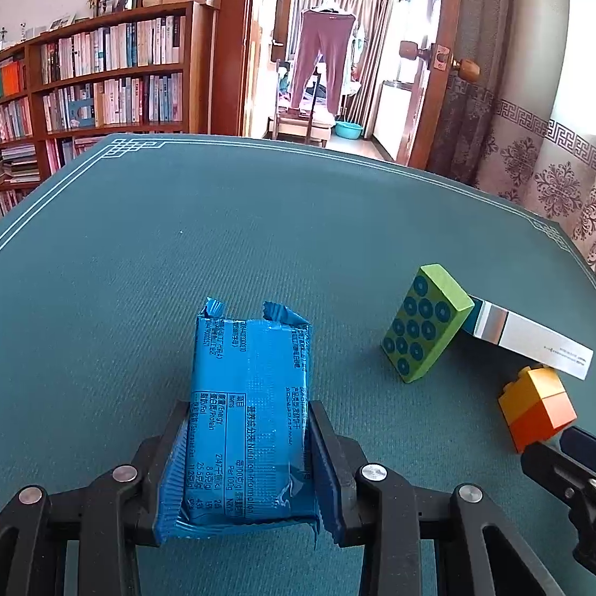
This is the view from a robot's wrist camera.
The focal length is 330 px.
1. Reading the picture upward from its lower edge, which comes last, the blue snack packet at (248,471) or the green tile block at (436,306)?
the green tile block
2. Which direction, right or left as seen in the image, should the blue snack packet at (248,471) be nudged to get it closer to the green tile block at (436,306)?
right
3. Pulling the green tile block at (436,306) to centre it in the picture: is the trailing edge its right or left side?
right
